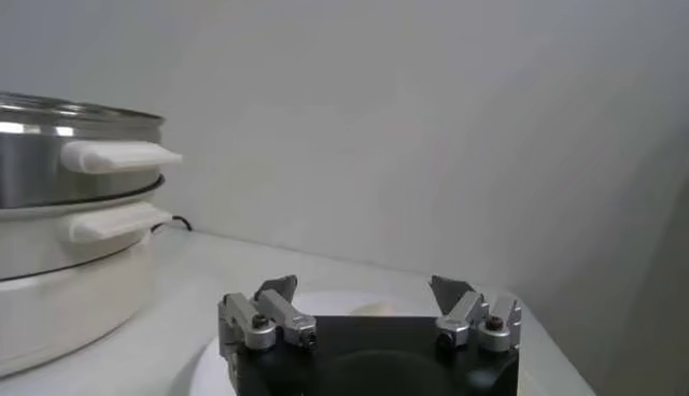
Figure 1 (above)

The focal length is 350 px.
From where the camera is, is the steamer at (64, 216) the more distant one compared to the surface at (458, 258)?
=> No.
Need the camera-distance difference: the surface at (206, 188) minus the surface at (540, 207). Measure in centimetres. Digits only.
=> 9.6
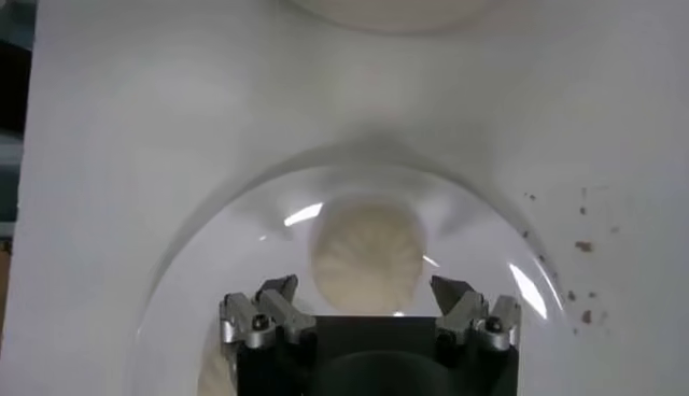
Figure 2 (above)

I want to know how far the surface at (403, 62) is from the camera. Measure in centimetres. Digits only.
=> 29.2
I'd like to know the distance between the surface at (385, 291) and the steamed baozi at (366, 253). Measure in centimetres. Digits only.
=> 3.3
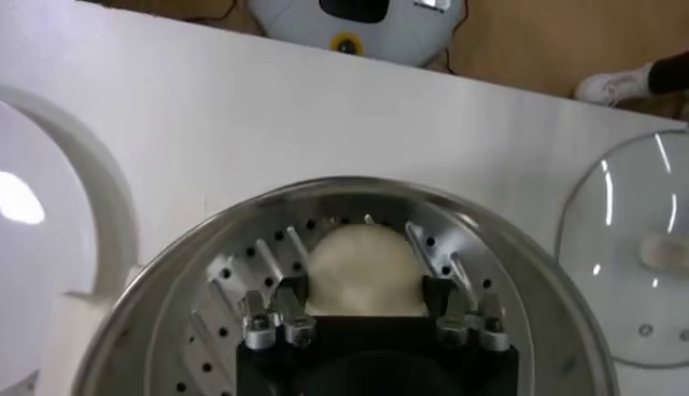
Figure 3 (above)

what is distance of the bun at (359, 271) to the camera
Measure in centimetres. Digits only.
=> 21.9
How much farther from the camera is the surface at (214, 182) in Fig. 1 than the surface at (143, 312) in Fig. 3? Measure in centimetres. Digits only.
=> 47.6
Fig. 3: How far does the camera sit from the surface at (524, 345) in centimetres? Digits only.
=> 25.8
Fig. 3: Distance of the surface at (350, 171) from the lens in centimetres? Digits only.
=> 39.3
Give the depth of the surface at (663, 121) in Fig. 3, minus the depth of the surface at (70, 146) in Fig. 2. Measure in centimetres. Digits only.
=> 15.0
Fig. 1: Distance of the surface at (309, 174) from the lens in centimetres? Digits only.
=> 63.4
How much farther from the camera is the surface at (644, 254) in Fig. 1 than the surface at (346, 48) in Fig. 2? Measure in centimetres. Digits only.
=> 27.4
